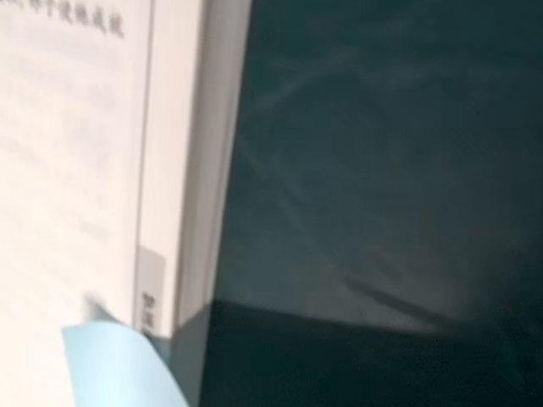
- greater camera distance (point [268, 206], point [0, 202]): Point [0, 202].
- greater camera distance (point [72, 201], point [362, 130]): Point [72, 201].
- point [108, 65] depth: 9 cm.
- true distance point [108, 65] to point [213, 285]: 4 cm.
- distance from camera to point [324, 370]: 8 cm.
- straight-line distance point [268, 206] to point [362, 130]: 2 cm.
